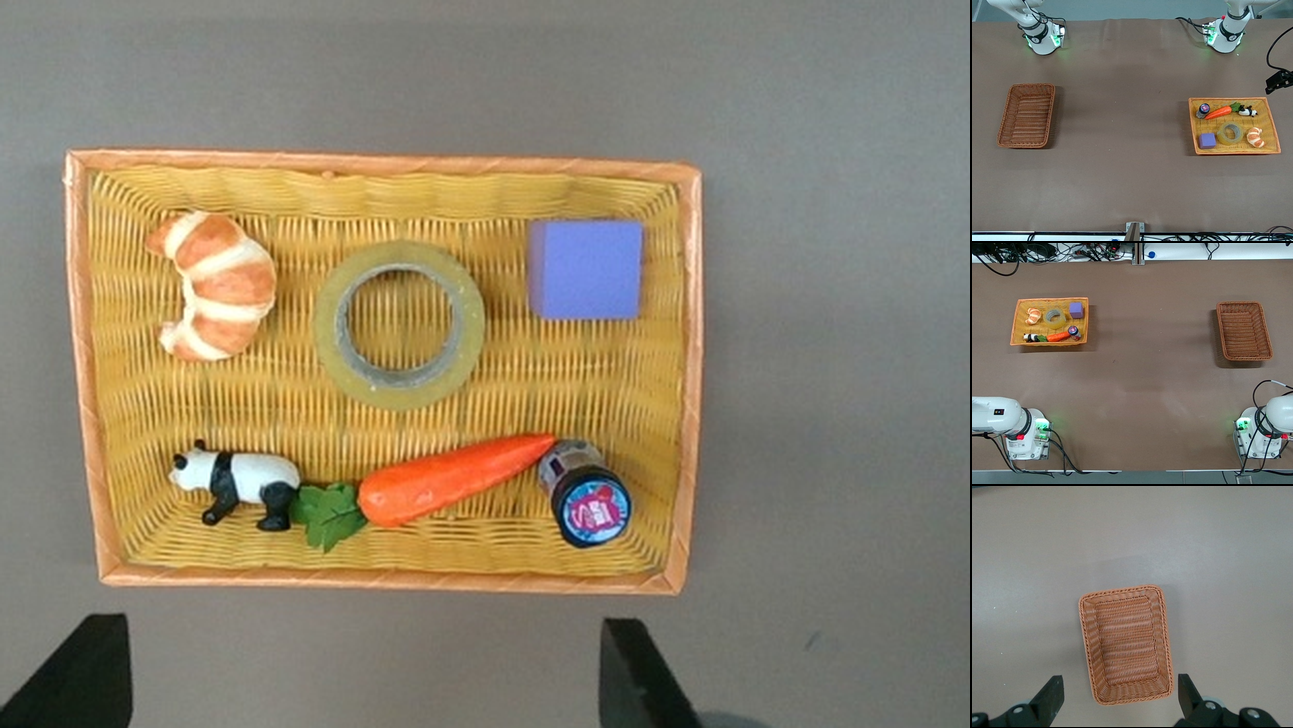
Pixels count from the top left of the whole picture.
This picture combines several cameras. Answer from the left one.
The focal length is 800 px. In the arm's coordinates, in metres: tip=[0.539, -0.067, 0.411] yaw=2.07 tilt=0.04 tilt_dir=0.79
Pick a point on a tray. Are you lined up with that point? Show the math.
Tray: at (89, 376)
Going straight down, the gripper lands at: (393, 387)
Error right in the picture ~ -0.195 m
Error up in the picture ~ 0.012 m
Picture right, in the arm's axes = (cos(yaw), sin(yaw)) = (cos(2.07), sin(2.07)) = (-0.479, 0.878)
Picture up, in the arm's axes = (-sin(yaw), cos(yaw)) = (-0.878, -0.479)
Move = error right * picture right + error up * picture up = -0.195 * (-0.479, 0.878) + 0.012 * (-0.878, -0.479) = (0.083, -0.177) m
New position = tip + move = (0.539, -0.067) + (0.083, -0.177) = (0.622, -0.244) m
Length of the move = sqrt(0.083**2 + (-0.177)**2) = 0.195 m
Lined up (within 0.02 m)? 0.195 >= 0.02, so no
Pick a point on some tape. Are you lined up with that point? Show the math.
Tape: at (401, 324)
Going straight down, the gripper lands at: (393, 387)
Error right in the picture ~ 0.007 m
Error up in the picture ~ 0.037 m
Picture right, in the arm's axes = (cos(yaw), sin(yaw)) = (cos(2.07), sin(2.07)) = (-0.479, 0.878)
Picture up, in the arm's axes = (-sin(yaw), cos(yaw)) = (-0.878, -0.479)
Move = error right * picture right + error up * picture up = 0.007 * (-0.479, 0.878) + 0.037 * (-0.878, -0.479) = (-0.036, -0.012) m
New position = tip + move = (0.539, -0.067) + (-0.036, -0.012) = (0.503, -0.079) m
Length of the move = sqrt((-0.036)**2 + (-0.012)**2) = 0.038 m
Lined up (within 0.02 m)? 0.038 >= 0.02, so no
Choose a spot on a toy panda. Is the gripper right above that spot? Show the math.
Toy panda: at (236, 477)
Going straight down, the gripper lands at: (393, 387)
Error right in the picture ~ -0.110 m
Error up in the picture ~ -0.064 m
Picture right, in the arm's axes = (cos(yaw), sin(yaw)) = (cos(2.07), sin(2.07)) = (-0.479, 0.878)
Picture up, in the arm's axes = (-sin(yaw), cos(yaw)) = (-0.878, -0.479)
Move = error right * picture right + error up * picture up = -0.110 * (-0.479, 0.878) + (-0.064) * (-0.878, -0.479) = (0.109, -0.066) m
New position = tip + move = (0.539, -0.067) + (0.109, -0.066) = (0.648, -0.133) m
Length of the move = sqrt(0.109**2 + (-0.066)**2) = 0.127 m
Lined up (within 0.02 m)? 0.127 >= 0.02, so no
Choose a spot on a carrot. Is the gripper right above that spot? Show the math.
Carrot: at (450, 472)
Going straight down, the gripper lands at: (393, 387)
Error right in the picture ~ 0.039 m
Error up in the picture ~ -0.064 m
Picture right, in the arm's axes = (cos(yaw), sin(yaw)) = (cos(2.07), sin(2.07)) = (-0.479, 0.878)
Picture up, in the arm's axes = (-sin(yaw), cos(yaw)) = (-0.878, -0.479)
Move = error right * picture right + error up * picture up = 0.039 * (-0.479, 0.878) + (-0.064) * (-0.878, -0.479) = (0.038, 0.065) m
New position = tip + move = (0.539, -0.067) + (0.038, 0.065) = (0.577, -0.002) m
Length of the move = sqrt(0.038**2 + 0.065**2) = 0.075 m
Lined up (within 0.02 m)? 0.075 >= 0.02, so no
